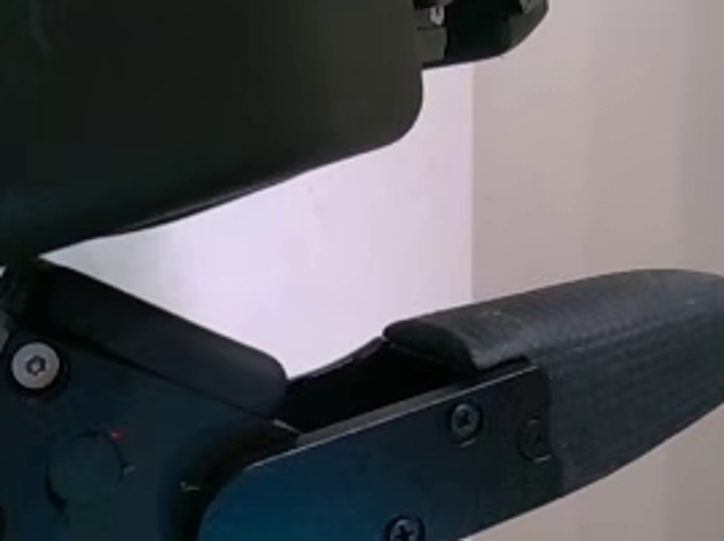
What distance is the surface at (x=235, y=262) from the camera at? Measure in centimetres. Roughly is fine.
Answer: 29 cm
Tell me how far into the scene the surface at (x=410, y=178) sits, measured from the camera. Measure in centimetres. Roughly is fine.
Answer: 45 cm
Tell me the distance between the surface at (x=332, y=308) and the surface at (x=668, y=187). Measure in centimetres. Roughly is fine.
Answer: 26 cm
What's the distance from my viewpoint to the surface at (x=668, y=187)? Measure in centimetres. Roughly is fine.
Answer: 55 cm
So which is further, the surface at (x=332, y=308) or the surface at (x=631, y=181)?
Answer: the surface at (x=631, y=181)
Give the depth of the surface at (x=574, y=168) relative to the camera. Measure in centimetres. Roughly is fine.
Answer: 56 cm
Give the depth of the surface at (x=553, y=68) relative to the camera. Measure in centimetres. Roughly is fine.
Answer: 55 cm
